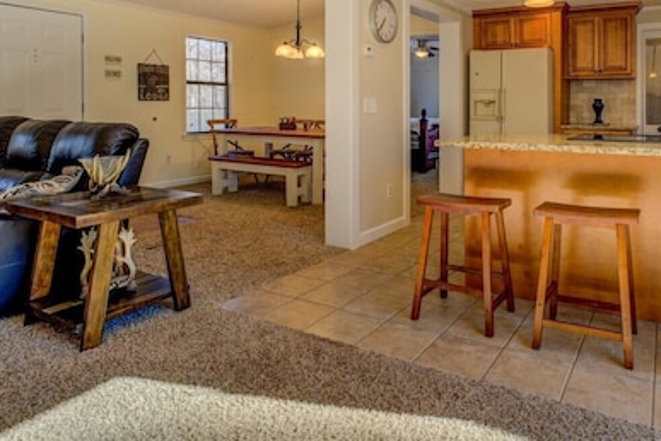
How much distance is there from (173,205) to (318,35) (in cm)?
596

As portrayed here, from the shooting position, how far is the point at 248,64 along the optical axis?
846cm

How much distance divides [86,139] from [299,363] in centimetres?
200

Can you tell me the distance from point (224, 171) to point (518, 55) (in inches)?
152

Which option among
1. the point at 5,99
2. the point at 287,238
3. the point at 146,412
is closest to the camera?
the point at 146,412

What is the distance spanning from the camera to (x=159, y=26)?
7304 millimetres

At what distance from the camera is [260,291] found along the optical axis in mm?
3304

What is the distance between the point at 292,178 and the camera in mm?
5973

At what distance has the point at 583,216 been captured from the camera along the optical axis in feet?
7.31

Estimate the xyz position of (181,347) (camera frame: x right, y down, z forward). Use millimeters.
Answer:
(-642, 556, 2565)

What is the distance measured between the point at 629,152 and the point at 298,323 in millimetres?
1779

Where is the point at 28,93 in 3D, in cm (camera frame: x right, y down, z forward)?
(-327, -142, 635)

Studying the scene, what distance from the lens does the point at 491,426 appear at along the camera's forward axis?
5.93 ft

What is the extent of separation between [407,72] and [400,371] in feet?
10.3

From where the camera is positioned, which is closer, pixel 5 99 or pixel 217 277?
pixel 217 277

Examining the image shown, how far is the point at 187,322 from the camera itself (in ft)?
9.39

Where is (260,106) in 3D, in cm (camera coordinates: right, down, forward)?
(-109, -184, 875)

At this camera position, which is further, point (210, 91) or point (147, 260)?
point (210, 91)

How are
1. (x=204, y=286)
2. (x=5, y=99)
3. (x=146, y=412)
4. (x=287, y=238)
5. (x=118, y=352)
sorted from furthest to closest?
(x=5, y=99), (x=287, y=238), (x=204, y=286), (x=118, y=352), (x=146, y=412)

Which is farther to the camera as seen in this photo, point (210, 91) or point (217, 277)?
point (210, 91)

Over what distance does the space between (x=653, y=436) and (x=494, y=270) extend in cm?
141

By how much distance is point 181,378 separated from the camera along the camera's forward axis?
7.48 ft

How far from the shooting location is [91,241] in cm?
286
